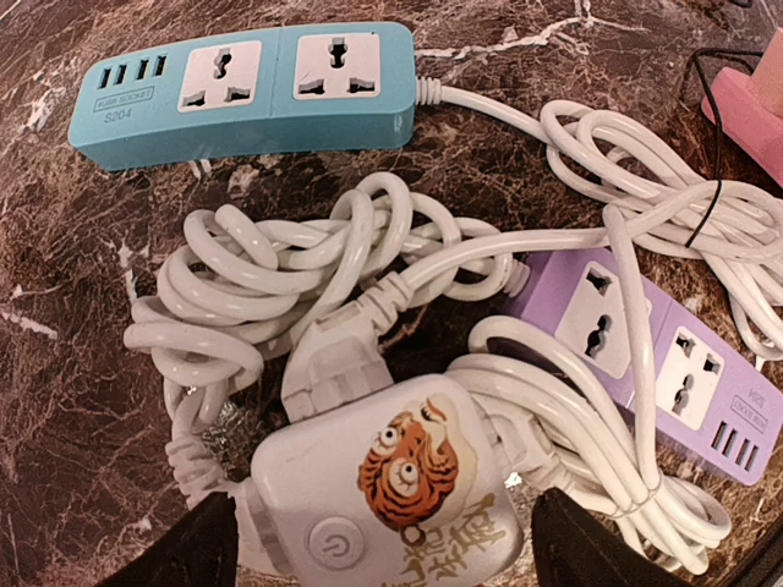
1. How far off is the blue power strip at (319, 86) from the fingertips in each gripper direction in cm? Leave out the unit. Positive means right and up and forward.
(-2.7, 10.1, 11.1)
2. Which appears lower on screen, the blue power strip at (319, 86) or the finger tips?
the finger tips
